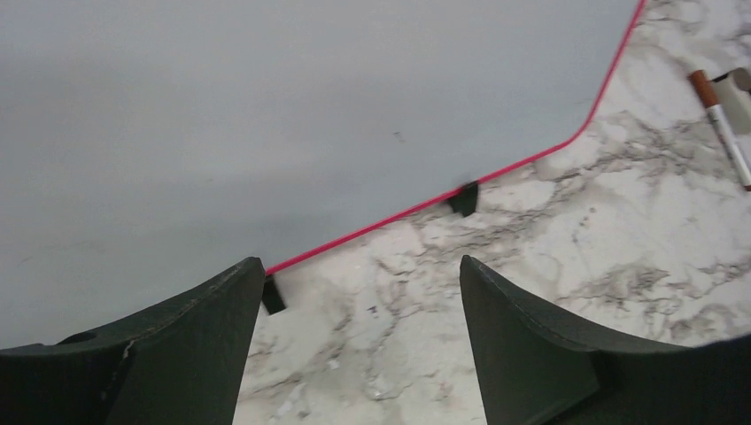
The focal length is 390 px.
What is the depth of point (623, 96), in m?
0.384
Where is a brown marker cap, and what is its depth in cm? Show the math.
Location: (697, 77)
Opposite edges: (694, 71), (713, 105)
Apparent size = sqrt((713 - 694)**2 + (105 - 71)**2) = 39 px
Actual size ~ 4.2 cm
Depth = focal length * actual size / apparent size = 390 * 4.2 / 39 = 42.0 cm
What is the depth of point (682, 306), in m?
0.359
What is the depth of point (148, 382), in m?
0.073
